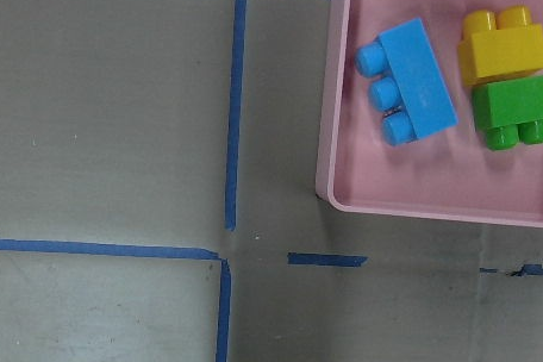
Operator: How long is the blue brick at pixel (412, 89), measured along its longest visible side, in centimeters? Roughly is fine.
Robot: 9 cm
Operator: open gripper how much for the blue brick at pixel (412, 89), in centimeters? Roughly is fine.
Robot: 6 cm
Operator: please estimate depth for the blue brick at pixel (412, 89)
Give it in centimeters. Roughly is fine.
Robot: 47 cm
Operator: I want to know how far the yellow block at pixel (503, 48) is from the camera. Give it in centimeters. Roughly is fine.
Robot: 47 cm
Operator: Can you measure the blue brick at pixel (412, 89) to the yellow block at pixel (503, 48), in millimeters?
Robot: 84 mm
